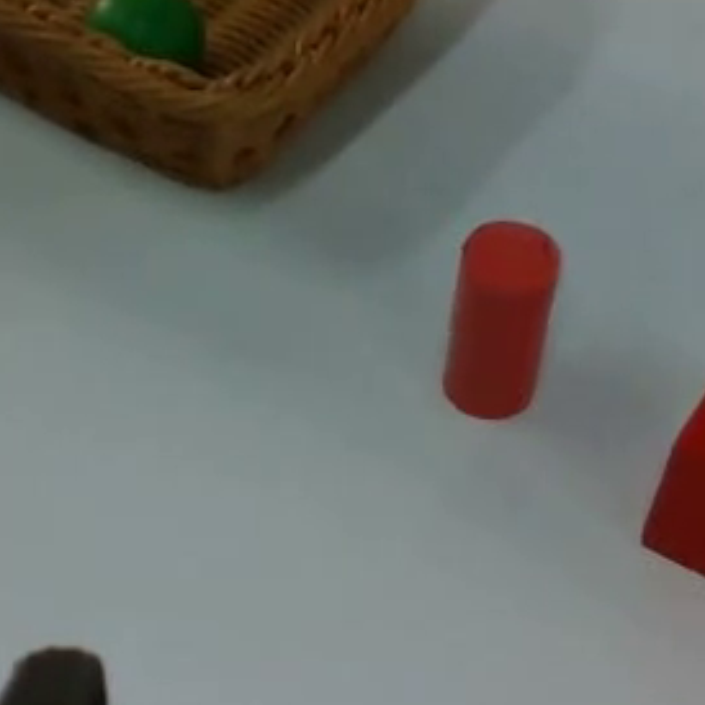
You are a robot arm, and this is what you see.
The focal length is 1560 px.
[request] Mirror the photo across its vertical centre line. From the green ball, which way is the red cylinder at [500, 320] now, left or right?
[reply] Left.
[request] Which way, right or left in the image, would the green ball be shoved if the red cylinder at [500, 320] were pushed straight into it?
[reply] Left.
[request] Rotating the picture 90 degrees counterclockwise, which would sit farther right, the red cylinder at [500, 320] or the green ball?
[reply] The red cylinder.
